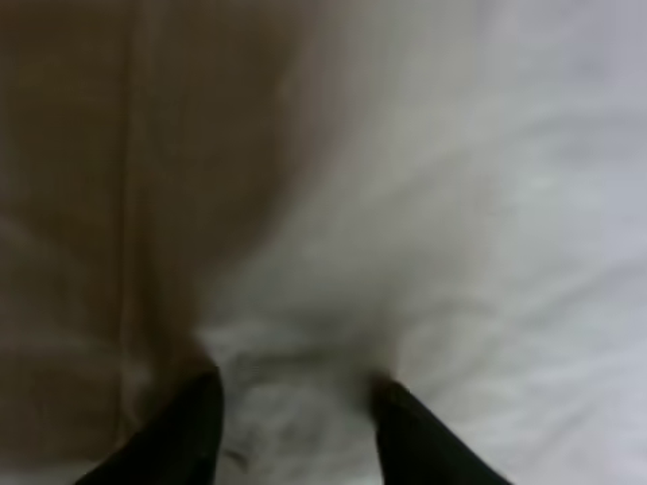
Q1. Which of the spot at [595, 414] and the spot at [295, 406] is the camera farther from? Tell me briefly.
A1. Farther: the spot at [595, 414]

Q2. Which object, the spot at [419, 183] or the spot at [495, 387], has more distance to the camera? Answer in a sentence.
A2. That's the spot at [495, 387].

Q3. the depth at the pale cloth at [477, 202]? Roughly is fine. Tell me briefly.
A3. About 10 cm from the camera.

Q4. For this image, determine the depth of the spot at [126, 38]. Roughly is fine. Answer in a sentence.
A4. The depth is 8 cm.

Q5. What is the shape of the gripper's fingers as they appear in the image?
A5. The fingers appear as dark wedges that taper toward their tips.

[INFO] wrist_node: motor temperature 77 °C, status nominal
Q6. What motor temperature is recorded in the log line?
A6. The recorded motor temperature is 77 °C.

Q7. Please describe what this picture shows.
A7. The picture is a blurry close view of a pale, wrinkled, cloth-like surface with a brownish area on the left and two dark gripper fingers at the bottom.

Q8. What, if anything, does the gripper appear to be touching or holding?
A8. Possibly pale, wrinkled fabric

